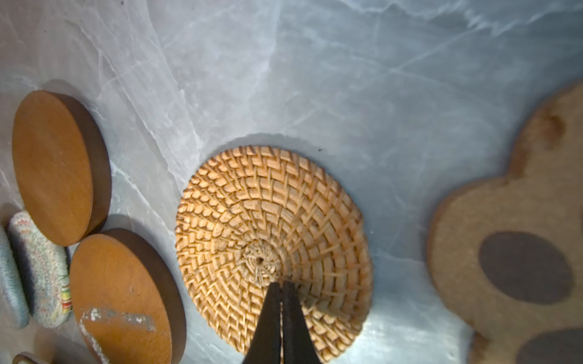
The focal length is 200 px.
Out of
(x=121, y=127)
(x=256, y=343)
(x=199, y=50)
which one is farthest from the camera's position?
(x=121, y=127)

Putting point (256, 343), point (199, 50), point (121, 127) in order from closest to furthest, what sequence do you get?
point (256, 343) → point (199, 50) → point (121, 127)

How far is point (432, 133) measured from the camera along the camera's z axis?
7.4 centimetres

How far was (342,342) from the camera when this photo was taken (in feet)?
0.29

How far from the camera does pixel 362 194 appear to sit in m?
0.08

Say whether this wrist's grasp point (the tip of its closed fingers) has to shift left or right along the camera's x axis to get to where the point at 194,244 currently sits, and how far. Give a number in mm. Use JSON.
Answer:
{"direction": "left", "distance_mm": 50}

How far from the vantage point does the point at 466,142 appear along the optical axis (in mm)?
71

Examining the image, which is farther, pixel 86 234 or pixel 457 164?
pixel 86 234

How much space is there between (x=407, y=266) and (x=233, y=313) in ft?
0.29

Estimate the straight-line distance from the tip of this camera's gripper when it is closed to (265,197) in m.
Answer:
0.04

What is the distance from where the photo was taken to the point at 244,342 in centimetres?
11.0

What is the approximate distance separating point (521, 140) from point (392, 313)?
7.4 cm

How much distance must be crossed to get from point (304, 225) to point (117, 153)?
5.35 inches

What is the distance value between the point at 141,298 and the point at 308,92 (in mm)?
151

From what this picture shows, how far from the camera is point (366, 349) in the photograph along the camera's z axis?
0.09 meters

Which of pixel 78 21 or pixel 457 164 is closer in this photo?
pixel 457 164

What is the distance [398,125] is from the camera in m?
0.08

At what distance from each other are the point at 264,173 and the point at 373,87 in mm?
56

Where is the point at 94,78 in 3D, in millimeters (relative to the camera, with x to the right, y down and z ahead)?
(-129, -63, 139)

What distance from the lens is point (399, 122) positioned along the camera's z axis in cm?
7.7

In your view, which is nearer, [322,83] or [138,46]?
[322,83]

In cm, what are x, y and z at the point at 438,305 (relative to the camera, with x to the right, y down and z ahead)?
(5.9, 4.7, 7.8)

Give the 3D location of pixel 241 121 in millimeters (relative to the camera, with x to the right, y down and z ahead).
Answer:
(-22, -25, 102)

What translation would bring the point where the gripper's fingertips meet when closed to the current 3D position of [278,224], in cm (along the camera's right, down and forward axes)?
(-0.2, -2.9, 0.2)

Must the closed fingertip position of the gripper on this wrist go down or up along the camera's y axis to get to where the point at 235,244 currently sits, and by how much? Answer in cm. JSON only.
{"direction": "up", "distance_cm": 1.7}

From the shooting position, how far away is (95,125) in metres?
0.14

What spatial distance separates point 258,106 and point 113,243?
12.7cm
